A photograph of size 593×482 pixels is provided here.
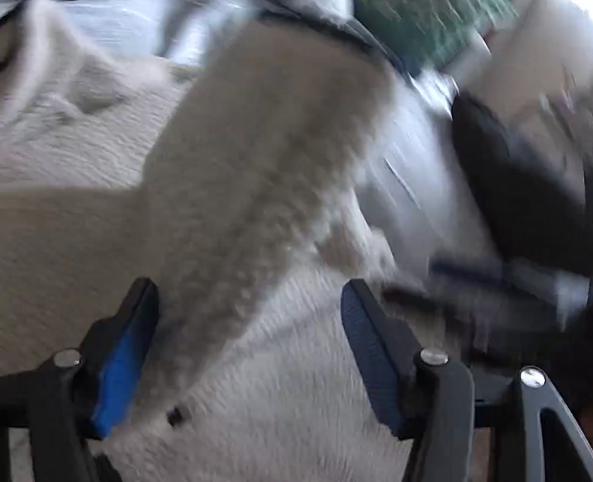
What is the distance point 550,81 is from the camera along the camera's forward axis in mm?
1487

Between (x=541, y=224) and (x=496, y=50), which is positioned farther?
(x=496, y=50)

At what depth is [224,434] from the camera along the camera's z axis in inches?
7.26

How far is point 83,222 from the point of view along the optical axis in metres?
0.183

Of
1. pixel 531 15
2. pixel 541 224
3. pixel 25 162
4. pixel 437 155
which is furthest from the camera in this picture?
pixel 531 15

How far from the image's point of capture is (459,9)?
22.73 inches

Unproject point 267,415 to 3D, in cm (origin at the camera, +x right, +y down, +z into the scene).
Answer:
(-1.5, 10.6, 20.5)

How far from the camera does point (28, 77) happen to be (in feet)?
0.613

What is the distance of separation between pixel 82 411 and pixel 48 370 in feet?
0.044

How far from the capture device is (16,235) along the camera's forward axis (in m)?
0.161

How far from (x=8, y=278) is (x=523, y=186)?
1.587 ft

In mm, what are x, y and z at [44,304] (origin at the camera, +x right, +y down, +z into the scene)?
(-130, 38, 158)

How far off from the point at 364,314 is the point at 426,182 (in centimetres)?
35.8

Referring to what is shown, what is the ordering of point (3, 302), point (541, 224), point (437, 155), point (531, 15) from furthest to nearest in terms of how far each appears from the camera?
point (531, 15)
point (437, 155)
point (541, 224)
point (3, 302)

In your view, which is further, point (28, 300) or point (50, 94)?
point (50, 94)

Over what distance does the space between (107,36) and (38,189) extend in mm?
198

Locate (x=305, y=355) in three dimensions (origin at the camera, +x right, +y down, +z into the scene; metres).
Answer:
(0.007, 0.078, 0.241)

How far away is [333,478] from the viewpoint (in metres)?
0.204

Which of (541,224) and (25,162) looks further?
(541,224)

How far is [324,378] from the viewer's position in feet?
0.795

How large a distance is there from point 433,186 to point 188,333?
0.383 metres

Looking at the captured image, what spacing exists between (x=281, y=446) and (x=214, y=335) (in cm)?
13.0

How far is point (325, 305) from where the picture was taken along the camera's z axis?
0.266 m
